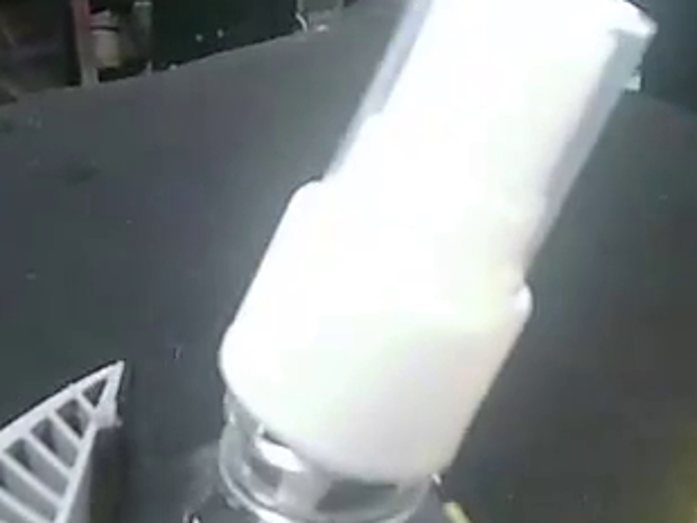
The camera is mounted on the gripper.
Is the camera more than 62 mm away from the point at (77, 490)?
yes
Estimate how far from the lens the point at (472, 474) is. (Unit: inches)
9.9 in
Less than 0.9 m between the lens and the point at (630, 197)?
yes
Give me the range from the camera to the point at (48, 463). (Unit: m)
0.105 m
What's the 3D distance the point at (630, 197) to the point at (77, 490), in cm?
31.5 cm
